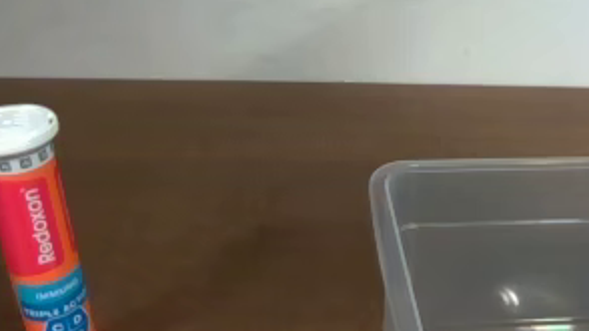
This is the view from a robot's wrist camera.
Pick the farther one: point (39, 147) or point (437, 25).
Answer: point (437, 25)
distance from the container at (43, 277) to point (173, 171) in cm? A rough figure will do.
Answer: 22cm
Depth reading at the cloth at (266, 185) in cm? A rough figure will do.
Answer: not in this picture
